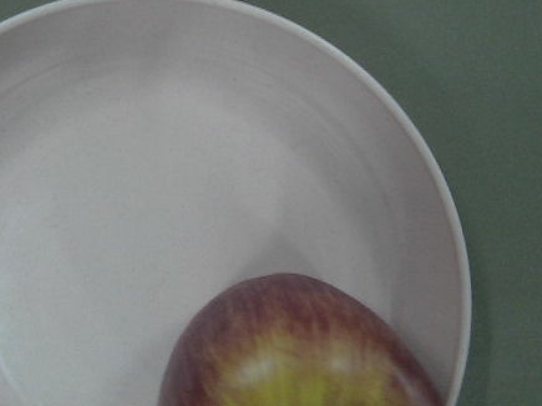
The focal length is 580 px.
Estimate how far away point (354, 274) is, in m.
0.204
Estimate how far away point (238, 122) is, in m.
0.201
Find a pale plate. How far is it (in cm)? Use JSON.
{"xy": [125, 152], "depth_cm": 20.0}
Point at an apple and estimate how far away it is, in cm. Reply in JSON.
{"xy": [283, 363], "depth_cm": 15.9}
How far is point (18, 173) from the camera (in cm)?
19.7
